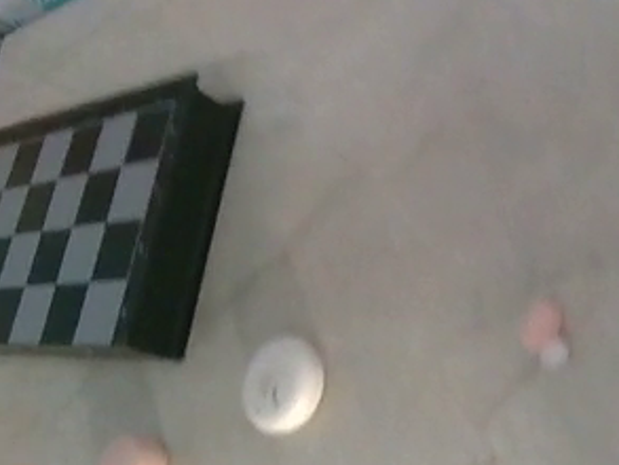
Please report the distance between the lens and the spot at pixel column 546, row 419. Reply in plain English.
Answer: 0.343 m from the camera.
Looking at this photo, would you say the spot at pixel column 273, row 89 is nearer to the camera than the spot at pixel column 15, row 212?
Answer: Yes.
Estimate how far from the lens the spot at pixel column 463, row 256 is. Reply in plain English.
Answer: About 0.402 m from the camera.
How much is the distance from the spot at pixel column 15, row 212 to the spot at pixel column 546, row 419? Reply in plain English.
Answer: I'd say 0.455 m.
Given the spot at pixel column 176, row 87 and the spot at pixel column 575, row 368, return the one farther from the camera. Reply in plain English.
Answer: The spot at pixel column 176, row 87 is further away.
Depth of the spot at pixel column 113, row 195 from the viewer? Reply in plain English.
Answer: The camera is 0.569 m from the spot at pixel column 113, row 195.
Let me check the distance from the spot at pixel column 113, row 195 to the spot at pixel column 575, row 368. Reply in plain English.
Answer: It comes to 0.340 m.
